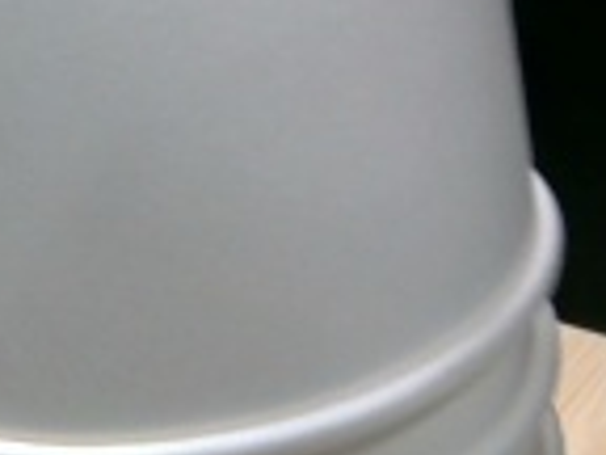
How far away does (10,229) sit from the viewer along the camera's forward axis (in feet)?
0.189

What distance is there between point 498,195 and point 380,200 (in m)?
0.021

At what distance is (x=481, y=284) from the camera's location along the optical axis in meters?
0.075

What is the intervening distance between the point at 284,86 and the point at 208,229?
0.010 meters

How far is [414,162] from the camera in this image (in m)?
0.068

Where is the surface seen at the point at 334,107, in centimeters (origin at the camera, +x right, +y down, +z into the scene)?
(0.2, -0.8, 6.0)

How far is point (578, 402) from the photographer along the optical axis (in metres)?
0.511

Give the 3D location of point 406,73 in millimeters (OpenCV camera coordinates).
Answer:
(7, -11, 68)

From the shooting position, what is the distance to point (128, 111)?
5.6 cm

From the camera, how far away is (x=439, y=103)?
7.8 cm

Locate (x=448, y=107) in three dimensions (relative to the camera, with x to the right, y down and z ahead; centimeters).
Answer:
(1.2, -1.0, 8.0)

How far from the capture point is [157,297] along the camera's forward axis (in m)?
0.060

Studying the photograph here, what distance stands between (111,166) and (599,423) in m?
0.476

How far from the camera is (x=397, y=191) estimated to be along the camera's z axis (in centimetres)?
6.5

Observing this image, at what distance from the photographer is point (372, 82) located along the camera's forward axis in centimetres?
6.1
